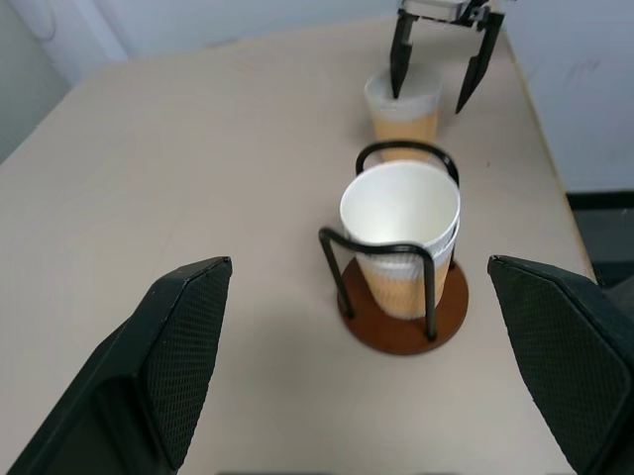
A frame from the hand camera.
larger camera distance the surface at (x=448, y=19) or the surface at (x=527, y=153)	the surface at (x=527, y=153)
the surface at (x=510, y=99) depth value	431 mm
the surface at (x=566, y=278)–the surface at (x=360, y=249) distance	134 mm
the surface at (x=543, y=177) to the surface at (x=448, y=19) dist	167 mm
